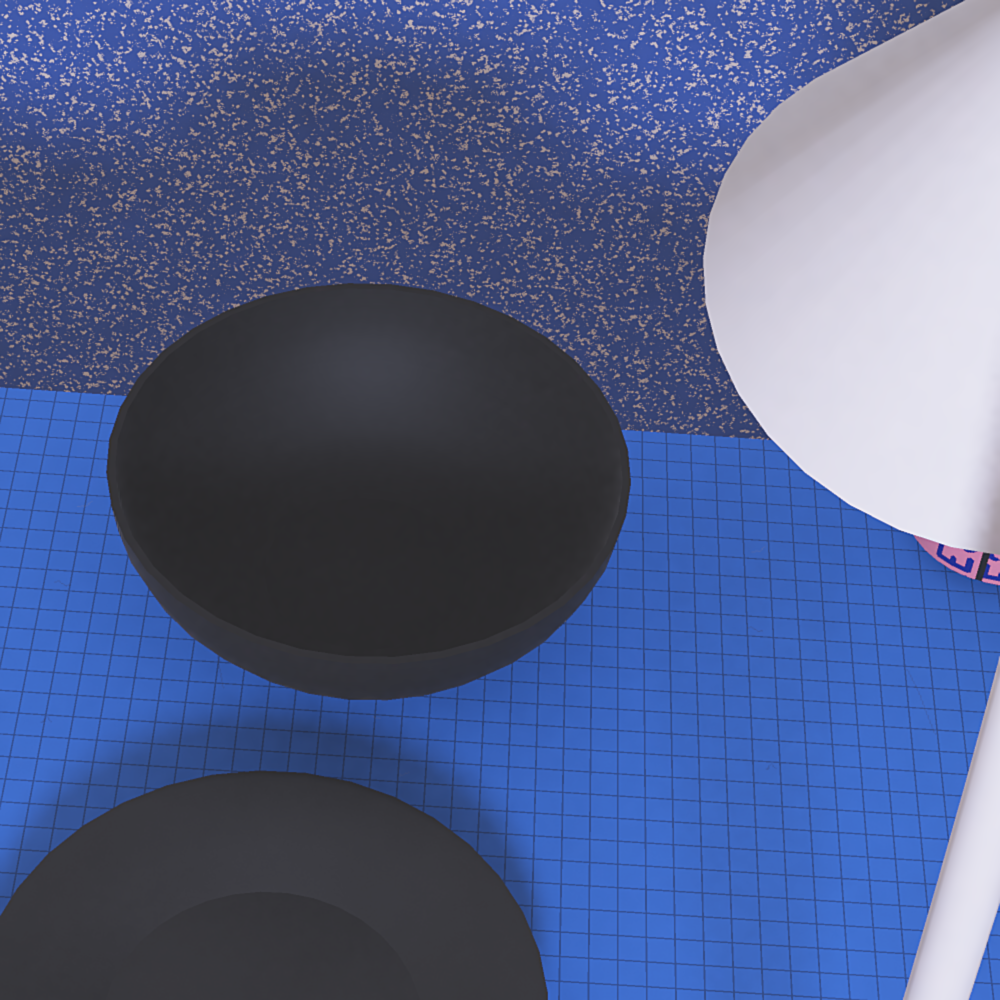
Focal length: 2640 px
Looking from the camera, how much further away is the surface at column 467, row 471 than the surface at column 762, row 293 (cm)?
The difference in camera distance, the surface at column 467, row 471 minus the surface at column 762, row 293, is 45.3cm.

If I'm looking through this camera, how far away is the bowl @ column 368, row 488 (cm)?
Seen from the camera, the bowl @ column 368, row 488 lies at a depth of 100.3cm.

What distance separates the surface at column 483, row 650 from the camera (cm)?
The distance between the lens and the surface at column 483, row 650 is 87.9cm.

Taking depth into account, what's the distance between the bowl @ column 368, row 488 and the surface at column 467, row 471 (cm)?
The vector from the bowl @ column 368, row 488 to the surface at column 467, row 471 has a length of 3.8cm.

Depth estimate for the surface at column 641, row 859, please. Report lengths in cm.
Judging by eye, the surface at column 641, row 859 is 90.1cm from the camera.

